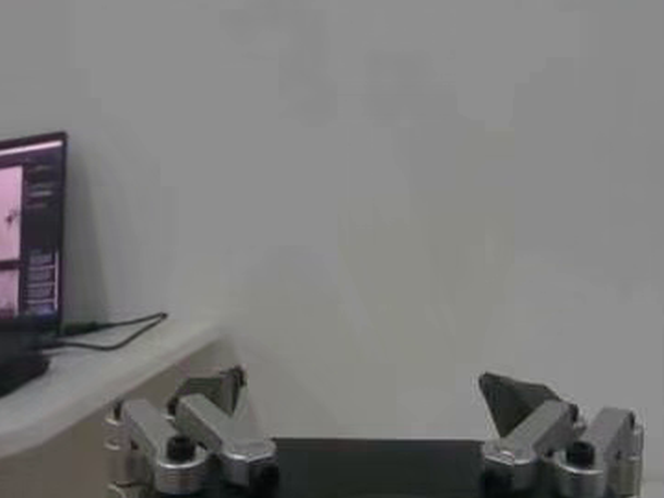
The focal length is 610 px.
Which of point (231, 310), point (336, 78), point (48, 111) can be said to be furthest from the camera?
point (48, 111)

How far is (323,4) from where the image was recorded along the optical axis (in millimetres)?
683

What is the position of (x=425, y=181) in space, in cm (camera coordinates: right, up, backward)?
(10.3, 7.4, -66.7)

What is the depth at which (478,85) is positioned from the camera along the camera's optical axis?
646 millimetres

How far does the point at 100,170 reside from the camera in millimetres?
771

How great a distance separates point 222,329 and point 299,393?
0.398 ft

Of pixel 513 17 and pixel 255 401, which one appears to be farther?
pixel 255 401

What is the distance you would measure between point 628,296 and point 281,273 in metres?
0.378

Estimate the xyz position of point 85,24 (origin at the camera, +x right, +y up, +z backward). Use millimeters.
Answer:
(-313, 285, -765)

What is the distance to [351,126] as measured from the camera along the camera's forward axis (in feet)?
2.245

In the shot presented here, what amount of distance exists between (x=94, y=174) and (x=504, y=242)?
0.511 meters

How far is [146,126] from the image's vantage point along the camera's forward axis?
751 mm

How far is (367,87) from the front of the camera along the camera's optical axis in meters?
0.677

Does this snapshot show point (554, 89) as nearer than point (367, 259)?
Yes

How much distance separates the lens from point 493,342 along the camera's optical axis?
2.161 ft

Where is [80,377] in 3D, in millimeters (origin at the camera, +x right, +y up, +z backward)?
(-223, -113, -542)

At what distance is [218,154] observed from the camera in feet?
2.391

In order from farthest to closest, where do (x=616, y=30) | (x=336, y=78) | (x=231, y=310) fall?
(x=231, y=310) → (x=336, y=78) → (x=616, y=30)

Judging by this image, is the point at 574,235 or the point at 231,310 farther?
the point at 231,310

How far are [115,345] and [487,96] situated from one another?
18.85 inches

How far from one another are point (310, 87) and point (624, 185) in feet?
1.164

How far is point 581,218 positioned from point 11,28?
749 mm

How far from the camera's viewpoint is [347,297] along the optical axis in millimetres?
697
